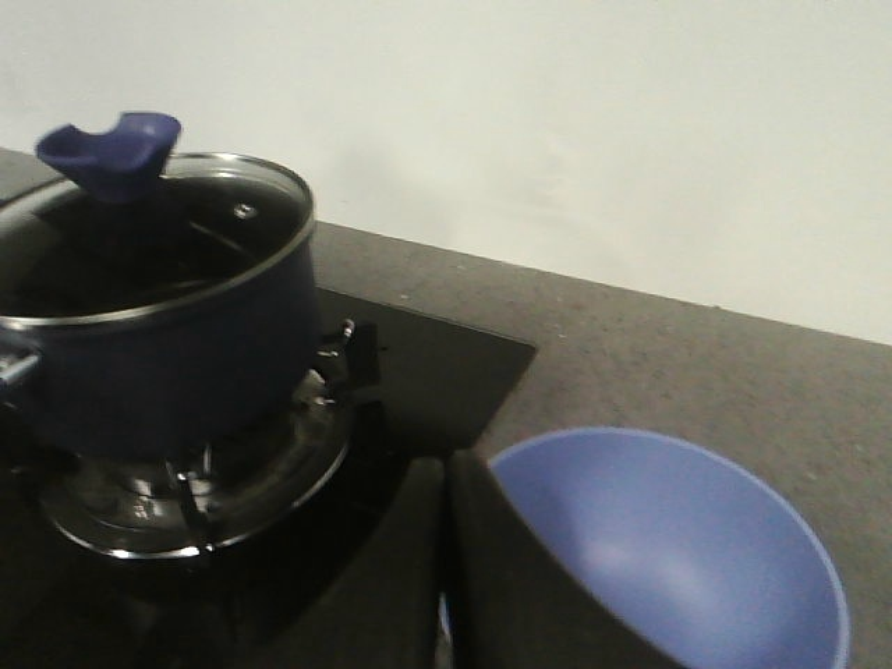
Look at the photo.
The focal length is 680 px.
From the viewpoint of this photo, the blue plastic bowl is 314 millimetres away.
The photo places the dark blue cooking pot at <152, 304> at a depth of 282 millimetres.
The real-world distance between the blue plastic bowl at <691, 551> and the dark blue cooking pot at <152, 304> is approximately 260 millimetres.
